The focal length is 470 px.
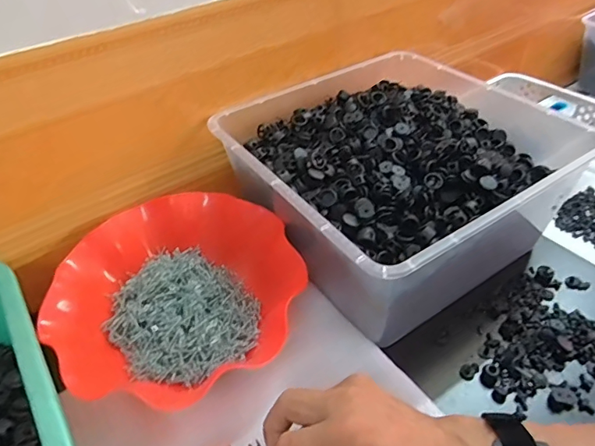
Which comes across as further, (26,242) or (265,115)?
(265,115)

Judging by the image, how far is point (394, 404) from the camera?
320 mm

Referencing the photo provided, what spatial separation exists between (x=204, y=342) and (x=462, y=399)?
23.6 cm

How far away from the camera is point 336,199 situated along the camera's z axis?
1.387 feet

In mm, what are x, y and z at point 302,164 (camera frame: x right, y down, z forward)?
(5, -56, 451)

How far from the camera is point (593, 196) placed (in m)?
0.761

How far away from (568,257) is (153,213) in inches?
18.48

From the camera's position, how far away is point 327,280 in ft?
1.602

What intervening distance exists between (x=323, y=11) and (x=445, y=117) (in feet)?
0.624

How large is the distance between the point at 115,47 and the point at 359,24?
0.306 m

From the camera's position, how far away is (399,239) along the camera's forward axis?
0.392 m

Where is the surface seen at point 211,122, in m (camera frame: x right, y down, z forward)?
(-0.094, -0.110, 0.513)

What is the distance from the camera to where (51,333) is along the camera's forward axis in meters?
0.415

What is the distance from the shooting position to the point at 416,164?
45.4cm

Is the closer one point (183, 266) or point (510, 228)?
point (183, 266)

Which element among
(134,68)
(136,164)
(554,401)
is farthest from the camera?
(136,164)

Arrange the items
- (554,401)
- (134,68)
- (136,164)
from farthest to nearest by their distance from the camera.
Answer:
(136,164), (134,68), (554,401)

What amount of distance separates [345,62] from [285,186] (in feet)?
0.902

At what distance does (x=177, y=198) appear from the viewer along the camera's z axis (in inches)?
19.93

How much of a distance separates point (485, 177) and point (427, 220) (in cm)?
7.6

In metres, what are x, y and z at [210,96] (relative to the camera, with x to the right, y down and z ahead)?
(-0.094, -0.136, 0.503)

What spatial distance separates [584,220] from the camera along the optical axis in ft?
2.348

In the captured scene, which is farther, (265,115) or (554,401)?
(265,115)
